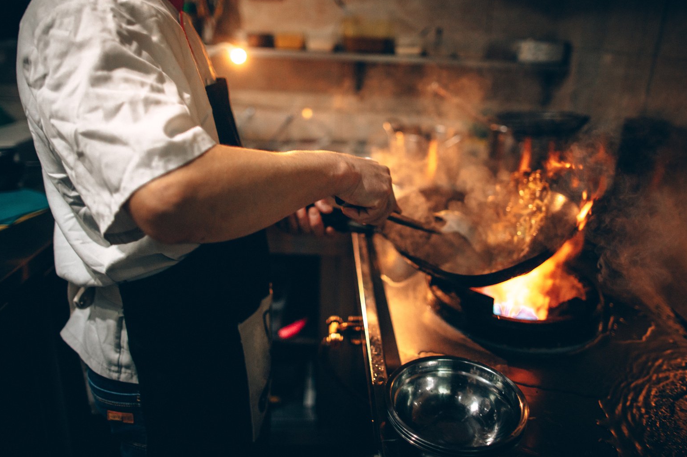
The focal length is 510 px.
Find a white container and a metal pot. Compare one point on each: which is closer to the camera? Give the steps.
White container: pixel (539, 51), depth ≈ 149.7 cm
Metal pot: pixel (530, 137), depth ≈ 117.9 cm
Compare the depths: 117.9 < 149.7
Closer to the camera: metal pot
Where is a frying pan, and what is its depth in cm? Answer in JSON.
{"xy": [461, 251], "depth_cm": 93.1}
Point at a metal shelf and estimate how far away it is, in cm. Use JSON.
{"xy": [397, 59], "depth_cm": 150.5}
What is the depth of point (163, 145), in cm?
49.9
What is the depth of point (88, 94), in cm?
50.5
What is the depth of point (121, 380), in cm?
73.5
